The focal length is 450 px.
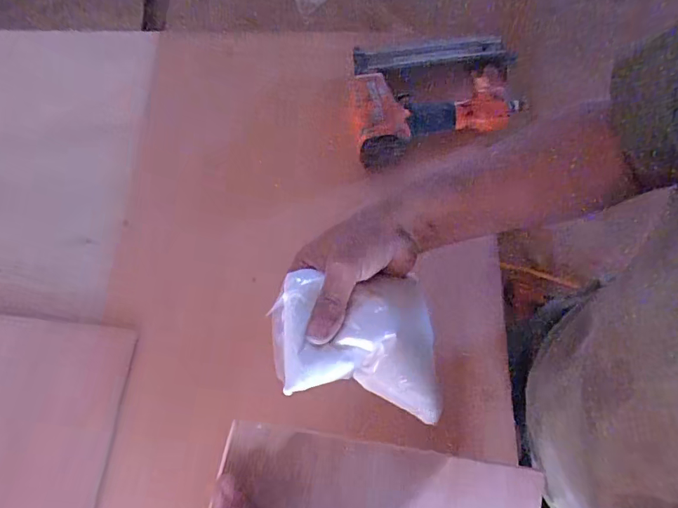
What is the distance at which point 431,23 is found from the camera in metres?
0.577

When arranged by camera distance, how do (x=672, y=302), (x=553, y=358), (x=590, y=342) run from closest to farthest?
(x=672, y=302), (x=590, y=342), (x=553, y=358)

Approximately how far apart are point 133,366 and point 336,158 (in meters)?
0.350

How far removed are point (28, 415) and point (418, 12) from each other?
652 mm

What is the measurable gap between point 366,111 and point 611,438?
0.404 metres

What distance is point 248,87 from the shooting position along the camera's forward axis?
0.497 meters

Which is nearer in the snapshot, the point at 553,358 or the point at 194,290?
the point at 553,358

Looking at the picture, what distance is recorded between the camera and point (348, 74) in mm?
611

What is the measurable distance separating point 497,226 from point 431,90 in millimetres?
200

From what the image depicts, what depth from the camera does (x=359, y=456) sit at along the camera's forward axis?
0.344 m

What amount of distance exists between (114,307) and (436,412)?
1.286 ft

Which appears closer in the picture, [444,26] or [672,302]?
[672,302]

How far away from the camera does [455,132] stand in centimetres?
56.5

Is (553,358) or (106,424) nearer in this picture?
(553,358)

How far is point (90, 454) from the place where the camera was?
50.3cm

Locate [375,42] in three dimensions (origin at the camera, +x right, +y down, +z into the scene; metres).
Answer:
(0.048, -0.274, 0.578)

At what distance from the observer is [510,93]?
56.3 centimetres

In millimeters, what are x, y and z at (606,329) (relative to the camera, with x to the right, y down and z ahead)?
(186, 52, 310)

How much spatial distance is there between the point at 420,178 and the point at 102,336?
0.434 meters

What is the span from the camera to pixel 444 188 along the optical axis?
0.591 m

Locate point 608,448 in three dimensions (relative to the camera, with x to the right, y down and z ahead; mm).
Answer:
(182, 131, 301)

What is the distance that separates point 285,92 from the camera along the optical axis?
519 mm

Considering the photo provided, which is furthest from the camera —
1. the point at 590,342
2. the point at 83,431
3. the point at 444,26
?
the point at 444,26
